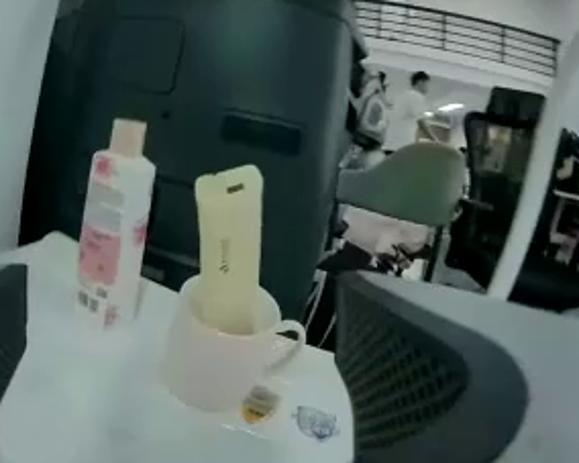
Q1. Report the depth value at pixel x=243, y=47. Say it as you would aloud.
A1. Three hundred ninety-five millimetres

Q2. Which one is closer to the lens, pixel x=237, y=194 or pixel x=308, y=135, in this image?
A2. Pixel x=237, y=194

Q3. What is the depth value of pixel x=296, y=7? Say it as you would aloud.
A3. Three hundred eighty-eight millimetres

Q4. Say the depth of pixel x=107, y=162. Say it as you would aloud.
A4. Two hundred thirty-one millimetres

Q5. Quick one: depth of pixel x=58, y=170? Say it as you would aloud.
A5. Four hundred thirty-seven millimetres

